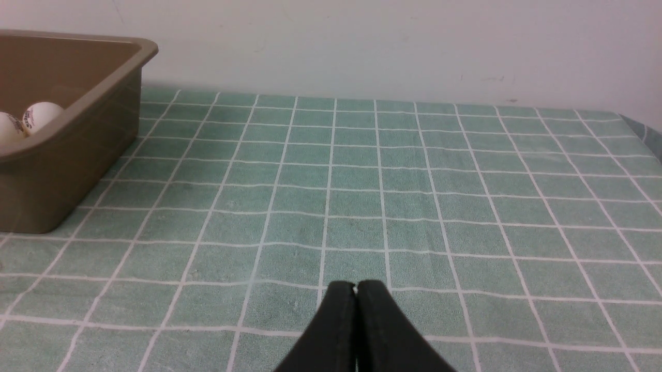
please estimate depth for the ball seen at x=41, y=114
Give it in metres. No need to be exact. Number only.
0.37
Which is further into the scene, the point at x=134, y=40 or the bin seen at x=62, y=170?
point at x=134, y=40
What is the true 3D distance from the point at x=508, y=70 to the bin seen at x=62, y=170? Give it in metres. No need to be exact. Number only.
0.49
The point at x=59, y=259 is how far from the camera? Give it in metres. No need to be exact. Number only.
0.34
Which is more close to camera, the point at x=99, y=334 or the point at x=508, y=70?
point at x=99, y=334
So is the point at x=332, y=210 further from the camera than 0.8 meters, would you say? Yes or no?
no
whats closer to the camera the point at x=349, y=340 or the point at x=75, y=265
point at x=349, y=340
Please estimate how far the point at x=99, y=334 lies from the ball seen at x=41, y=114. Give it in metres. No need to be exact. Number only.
0.19
